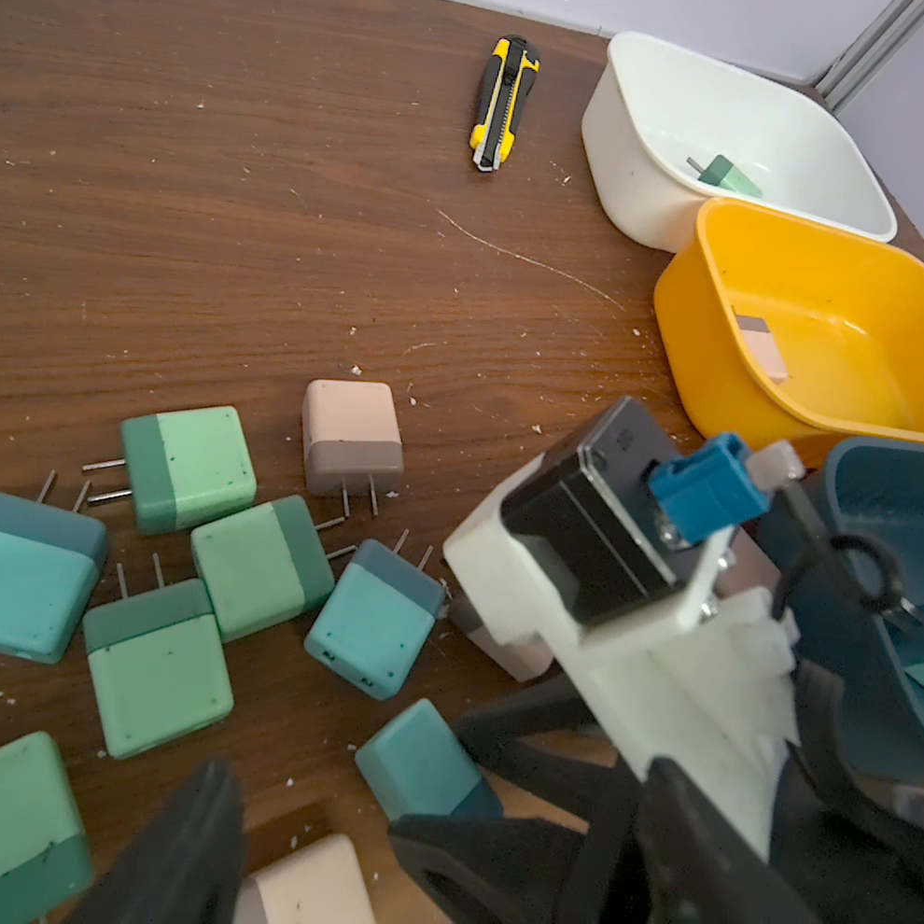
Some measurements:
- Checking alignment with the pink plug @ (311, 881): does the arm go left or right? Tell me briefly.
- Easy: left.
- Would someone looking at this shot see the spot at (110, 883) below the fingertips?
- Yes.
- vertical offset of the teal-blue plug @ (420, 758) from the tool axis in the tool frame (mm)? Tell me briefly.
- Go 107 mm down.
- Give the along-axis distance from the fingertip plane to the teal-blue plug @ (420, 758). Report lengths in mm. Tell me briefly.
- Around 80 mm to go.
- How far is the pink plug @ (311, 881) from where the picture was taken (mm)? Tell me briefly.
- Maybe 196 mm.
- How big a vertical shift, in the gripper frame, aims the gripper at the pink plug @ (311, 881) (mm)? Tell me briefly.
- Target offset 122 mm down.
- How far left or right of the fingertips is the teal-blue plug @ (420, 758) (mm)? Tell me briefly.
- Just about 4 mm left.
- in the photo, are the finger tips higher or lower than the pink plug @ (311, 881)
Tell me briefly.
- In the photo, the finger tips appear higher than the pink plug @ (311, 881).
